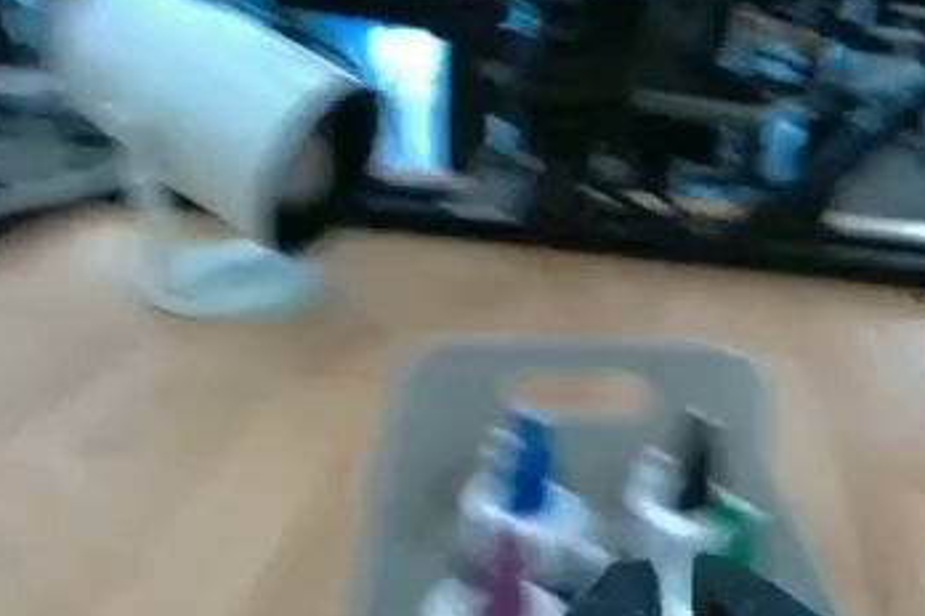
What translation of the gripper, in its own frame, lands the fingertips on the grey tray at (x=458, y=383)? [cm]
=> Shift 6.0 cm left, 4.0 cm down and 21.7 cm forward.
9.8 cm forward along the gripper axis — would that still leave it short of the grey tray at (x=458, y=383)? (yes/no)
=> Yes.
